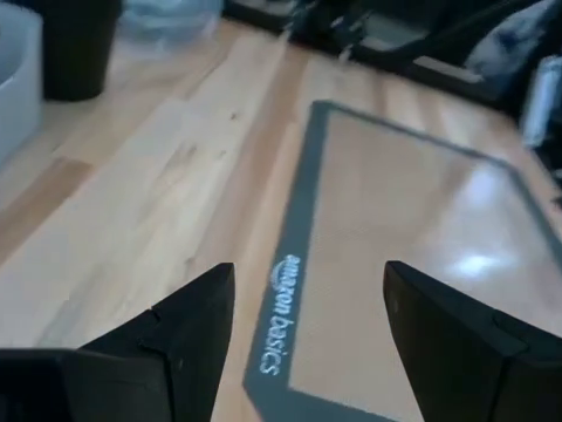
**Question:** Could you figure out which of point 479,247 and point 468,291 is farther away?
**Answer:** Point 479,247

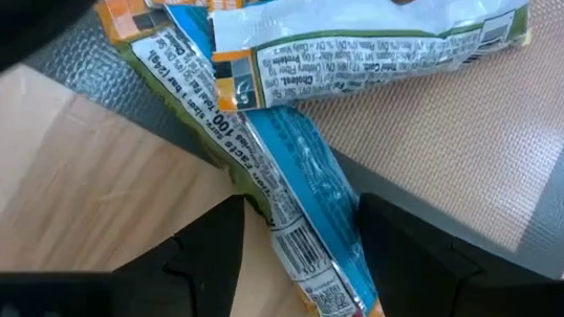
**Question:** Could you figure out which of point 279,312 and point 535,252 is farther away?
**Answer:** Point 535,252

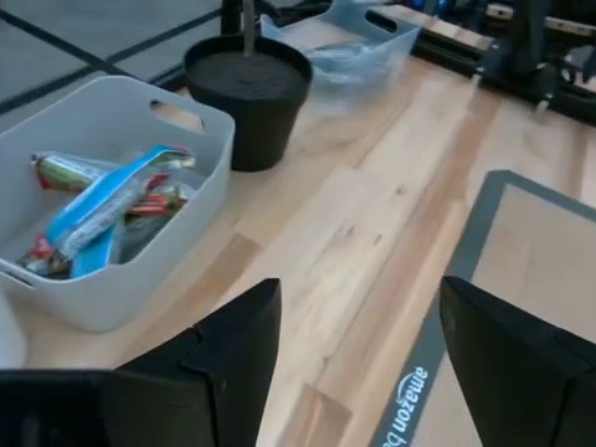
**Question:** Could you figure out which of point 493,80 and point 240,46 is farther away?
**Answer:** Point 493,80

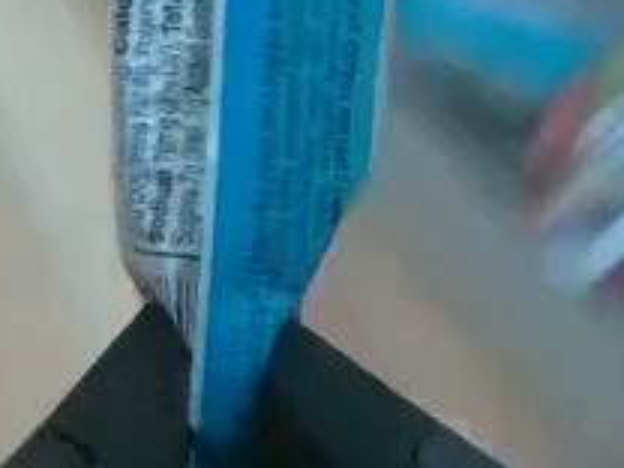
**Question:** Could you figure out which of point 481,415 and point 289,25 is farther away?
**Answer:** Point 481,415

